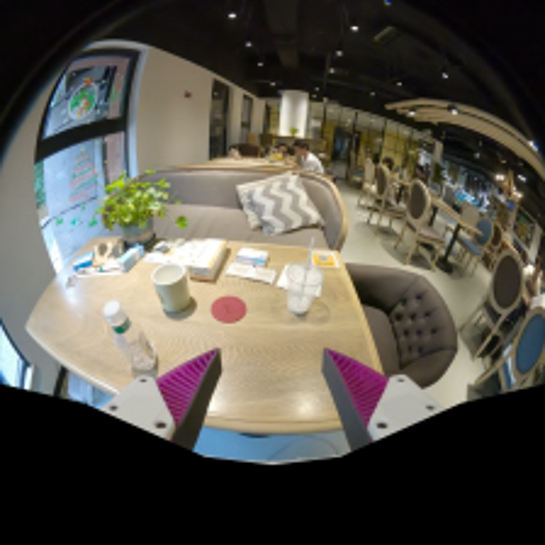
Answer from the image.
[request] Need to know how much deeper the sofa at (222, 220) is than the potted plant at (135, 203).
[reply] 817 millimeters.
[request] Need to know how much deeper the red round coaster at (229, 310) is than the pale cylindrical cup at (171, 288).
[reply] 75 millimeters.
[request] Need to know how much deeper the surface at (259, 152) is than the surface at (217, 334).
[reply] 3041 millimeters.
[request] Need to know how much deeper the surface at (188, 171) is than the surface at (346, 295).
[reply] 917 millimeters.
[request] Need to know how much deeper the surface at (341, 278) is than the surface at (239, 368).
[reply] 271 millimeters.
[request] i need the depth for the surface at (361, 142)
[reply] 4933 millimeters.
